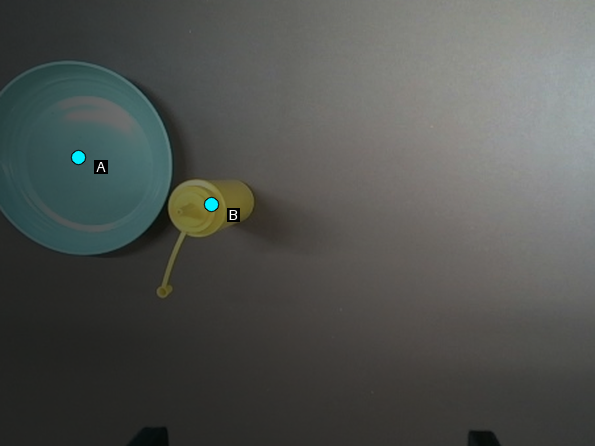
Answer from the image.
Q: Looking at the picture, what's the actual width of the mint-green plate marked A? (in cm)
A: It measures about 20.0 centimeters.
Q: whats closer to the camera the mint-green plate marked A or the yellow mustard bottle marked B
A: I'd say the yellow mustard bottle.
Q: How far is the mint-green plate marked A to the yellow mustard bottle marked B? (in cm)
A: 23.0 centimeters or so.
